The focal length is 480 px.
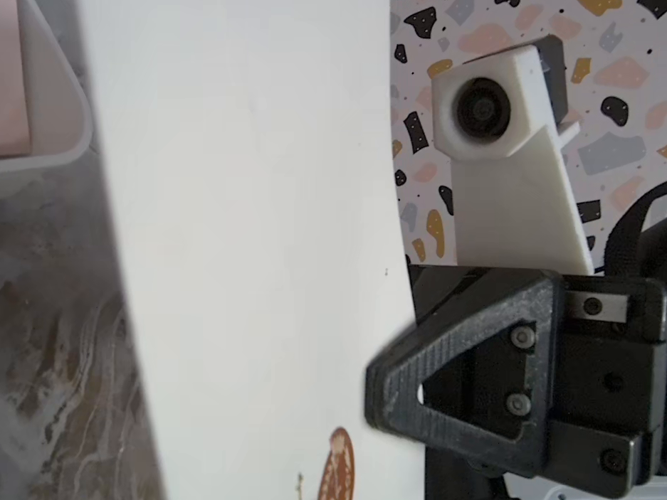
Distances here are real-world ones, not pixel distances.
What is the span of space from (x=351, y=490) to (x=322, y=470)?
0.020 metres

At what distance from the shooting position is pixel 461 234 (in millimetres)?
207

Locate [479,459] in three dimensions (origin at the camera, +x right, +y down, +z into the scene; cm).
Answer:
(4.4, 6.1, 14.9)

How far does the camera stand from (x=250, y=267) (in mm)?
64

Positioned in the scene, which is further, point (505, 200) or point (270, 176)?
point (505, 200)

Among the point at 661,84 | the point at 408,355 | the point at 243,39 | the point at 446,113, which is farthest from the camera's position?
the point at 661,84

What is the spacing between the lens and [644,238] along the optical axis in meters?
0.232

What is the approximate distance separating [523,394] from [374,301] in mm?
68

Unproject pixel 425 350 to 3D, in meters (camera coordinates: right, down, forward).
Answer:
(0.025, 0.026, 0.134)

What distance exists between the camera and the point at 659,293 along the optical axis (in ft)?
0.529

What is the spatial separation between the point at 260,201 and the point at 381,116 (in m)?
0.070

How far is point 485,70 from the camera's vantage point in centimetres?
17.1

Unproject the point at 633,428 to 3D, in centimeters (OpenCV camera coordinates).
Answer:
(9.5, 5.4, 16.1)

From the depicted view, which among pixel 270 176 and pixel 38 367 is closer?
pixel 270 176

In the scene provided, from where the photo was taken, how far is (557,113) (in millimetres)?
180

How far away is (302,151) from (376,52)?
0.052m

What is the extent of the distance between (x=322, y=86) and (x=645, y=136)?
2.206 feet

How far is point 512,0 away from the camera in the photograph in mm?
665

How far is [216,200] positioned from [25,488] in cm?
25.3

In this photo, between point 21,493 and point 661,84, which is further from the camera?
point 661,84

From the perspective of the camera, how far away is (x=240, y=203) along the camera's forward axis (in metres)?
0.061

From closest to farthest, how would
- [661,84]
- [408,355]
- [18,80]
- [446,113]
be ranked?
[408,355] < [446,113] < [18,80] < [661,84]

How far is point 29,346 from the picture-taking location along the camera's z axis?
0.258 metres
